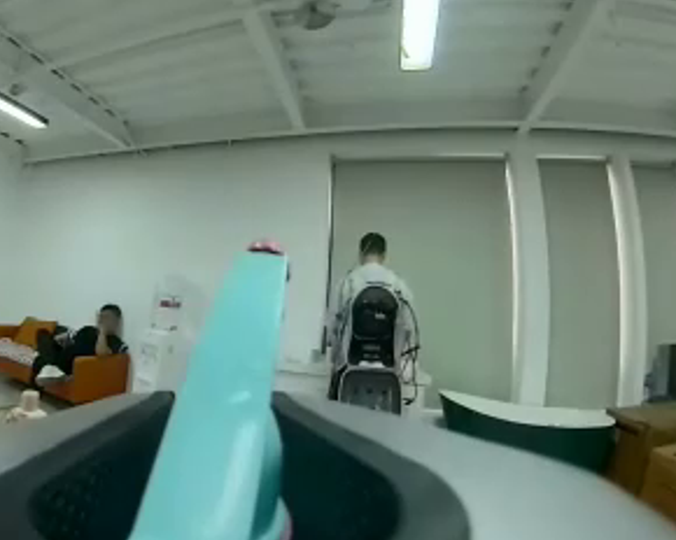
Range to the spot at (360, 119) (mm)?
Somewhere near 2839 millimetres.
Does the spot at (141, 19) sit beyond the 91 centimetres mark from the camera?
Yes.
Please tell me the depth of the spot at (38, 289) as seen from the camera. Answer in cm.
308.4 centimetres or so.
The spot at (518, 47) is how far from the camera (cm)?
About 211.2 centimetres from the camera.
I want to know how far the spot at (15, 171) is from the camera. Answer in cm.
Depth: 314.7 centimetres.
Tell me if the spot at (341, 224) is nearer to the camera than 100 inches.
No.
